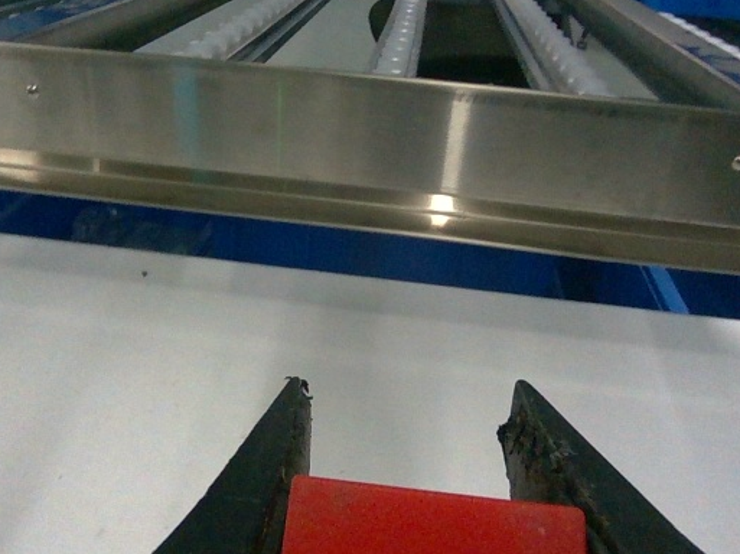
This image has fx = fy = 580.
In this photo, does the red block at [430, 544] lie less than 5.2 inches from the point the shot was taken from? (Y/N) Y
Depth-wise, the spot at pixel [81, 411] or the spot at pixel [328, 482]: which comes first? spot at pixel [328, 482]
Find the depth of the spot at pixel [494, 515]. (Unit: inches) 2.7
